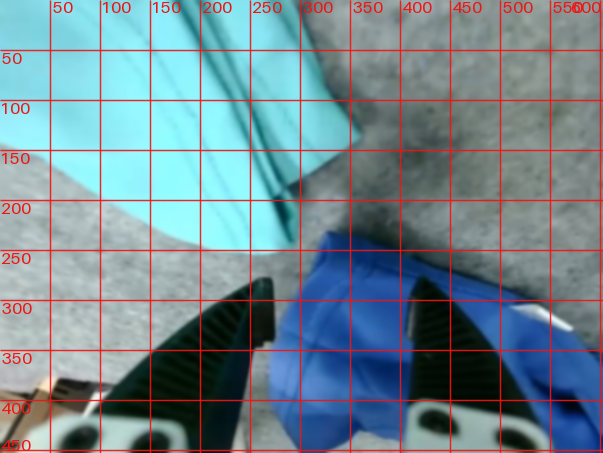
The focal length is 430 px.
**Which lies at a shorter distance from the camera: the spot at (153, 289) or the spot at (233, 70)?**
spot at (233, 70)

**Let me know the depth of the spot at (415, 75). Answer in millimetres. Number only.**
113

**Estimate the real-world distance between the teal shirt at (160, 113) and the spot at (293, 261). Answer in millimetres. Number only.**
81

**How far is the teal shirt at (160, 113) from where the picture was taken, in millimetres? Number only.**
104

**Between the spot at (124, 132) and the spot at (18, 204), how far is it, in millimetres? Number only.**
75

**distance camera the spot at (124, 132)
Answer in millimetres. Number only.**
109

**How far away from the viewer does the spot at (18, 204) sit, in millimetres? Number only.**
155

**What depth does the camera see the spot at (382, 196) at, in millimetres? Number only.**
141

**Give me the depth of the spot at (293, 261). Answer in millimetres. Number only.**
166

